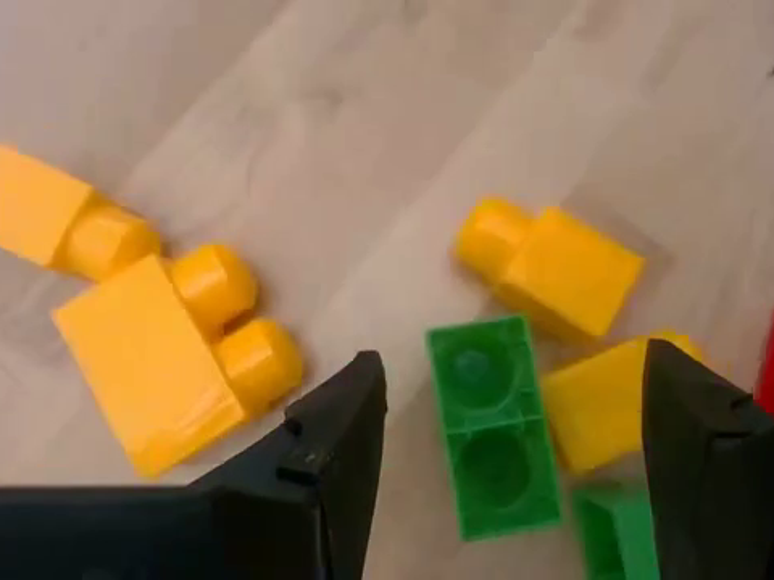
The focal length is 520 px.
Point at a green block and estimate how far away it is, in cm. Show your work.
Position in the image: (491, 422)
Opposite edges: (476, 323), (513, 532)
Apparent size = sqrt((513 - 476)^2 + (532 - 323)^2) = 212 px
Physical size ≈ 6.3 cm
Depth = focal length * physical size / apparent size = 520 * 6.3 / 212 = 15.5 cm
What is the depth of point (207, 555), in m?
0.037
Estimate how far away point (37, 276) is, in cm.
19.7
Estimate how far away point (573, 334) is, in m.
0.176
